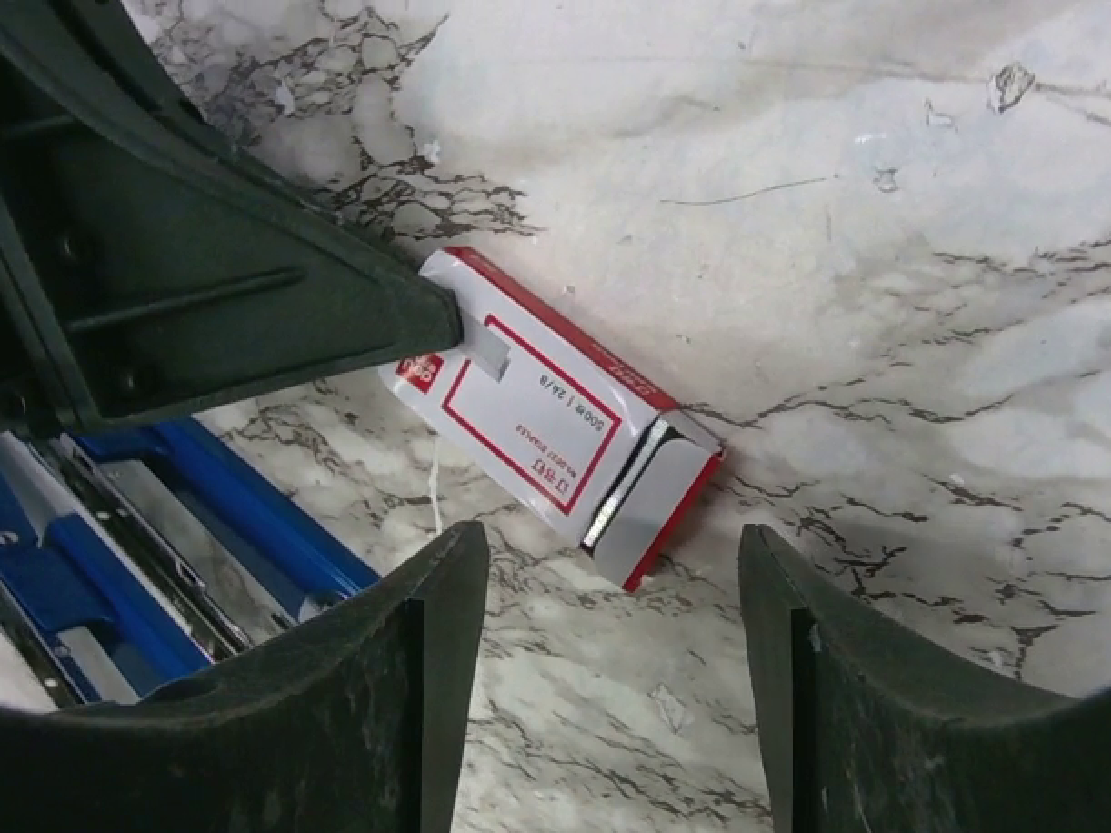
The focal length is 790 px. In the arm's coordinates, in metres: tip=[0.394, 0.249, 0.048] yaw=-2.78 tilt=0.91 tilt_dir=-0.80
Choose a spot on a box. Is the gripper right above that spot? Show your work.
Box: pixel (579, 435)
Spot straight below the gripper: (666, 523)
Gap right in the image: about -0.020 m
Gap up in the image: about 0.019 m
Image right, in the arm's axes = (cos(yaw), sin(yaw)) = (cos(-2.78), sin(-2.78)) = (-0.935, -0.354)
Image up, in the arm's axes = (-sin(yaw), cos(yaw)) = (0.354, -0.935)
Move = gap right * image right + gap up * image up = -0.020 * (-0.935, -0.354) + 0.019 * (0.354, -0.935) = (0.025, -0.011) m
Goal = tip + move = (0.394, 0.249) + (0.025, -0.011) = (0.419, 0.238) m
Length of the move = sqrt(0.025^2 + (-0.011)^2) = 0.027 m
Lined up (within 0.02 m)? 0.027 >= 0.02, so no
